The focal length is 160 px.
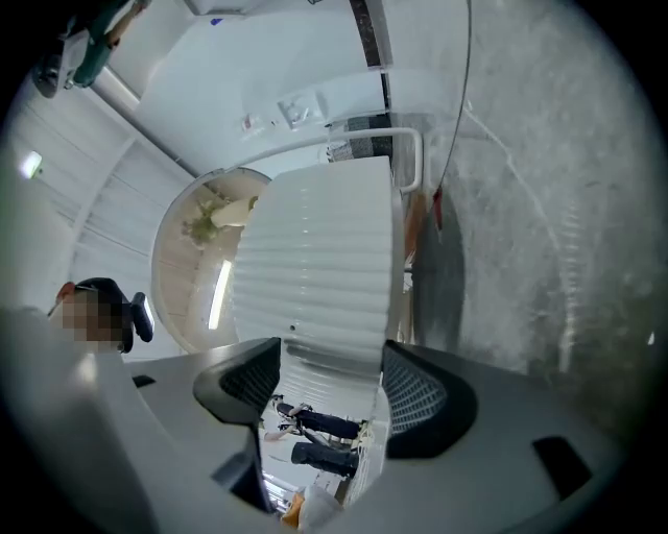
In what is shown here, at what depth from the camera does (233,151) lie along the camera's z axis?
4.802 feet

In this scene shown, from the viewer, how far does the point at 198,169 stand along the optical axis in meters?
1.70

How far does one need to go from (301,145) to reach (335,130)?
884 mm

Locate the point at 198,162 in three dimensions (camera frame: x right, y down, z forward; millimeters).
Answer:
(-1853, -1482, 1571)

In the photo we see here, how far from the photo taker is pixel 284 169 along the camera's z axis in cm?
172.3

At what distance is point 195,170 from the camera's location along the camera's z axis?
5.612 feet

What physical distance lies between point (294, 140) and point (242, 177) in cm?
139.4

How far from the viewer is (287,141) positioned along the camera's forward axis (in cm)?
134.1

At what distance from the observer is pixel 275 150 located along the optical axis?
27.2 cm

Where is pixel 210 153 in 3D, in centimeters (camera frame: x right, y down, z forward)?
(-154.9, -146.2, 146.1)

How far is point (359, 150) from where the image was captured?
0.90 m

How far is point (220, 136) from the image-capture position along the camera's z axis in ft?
4.08

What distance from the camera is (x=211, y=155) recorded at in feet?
4.91

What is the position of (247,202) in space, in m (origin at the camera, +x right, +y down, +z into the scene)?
(-0.261, -0.204, 0.440)
